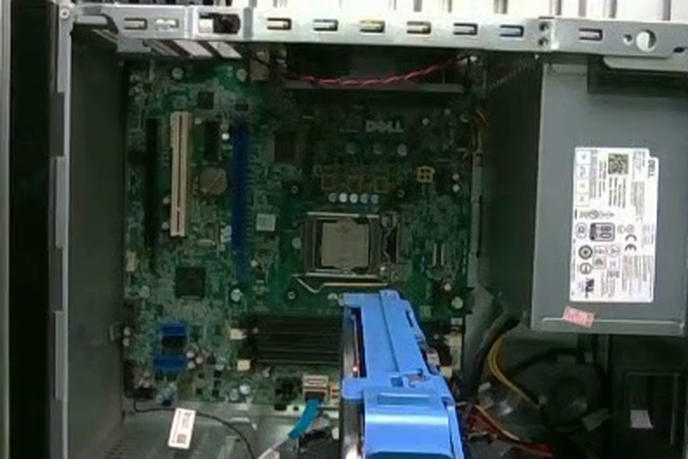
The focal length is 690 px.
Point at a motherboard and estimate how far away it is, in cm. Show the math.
Position in the image: (278, 199)
Edge pixels: (127, 231), (469, 239)
Apparent size = sqrt((469 - 127)**2 + (239 - 231)**2) = 342 px
Physical size ~ 24.2 cm
Depth = focal length * physical size / apparent size = 690 * 24.2 / 342 = 48.8 cm
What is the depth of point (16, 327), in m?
0.332
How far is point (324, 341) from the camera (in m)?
0.485
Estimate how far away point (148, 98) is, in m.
0.480
